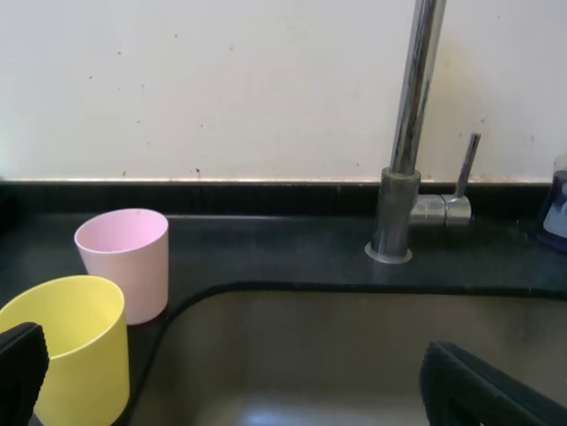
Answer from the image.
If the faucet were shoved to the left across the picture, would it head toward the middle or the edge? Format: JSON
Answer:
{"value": "the middle"}
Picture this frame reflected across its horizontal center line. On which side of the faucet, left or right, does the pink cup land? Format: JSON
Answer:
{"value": "left"}
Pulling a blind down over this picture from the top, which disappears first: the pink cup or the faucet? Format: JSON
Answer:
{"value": "the faucet"}
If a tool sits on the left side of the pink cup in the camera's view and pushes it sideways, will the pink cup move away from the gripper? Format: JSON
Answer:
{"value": "no"}
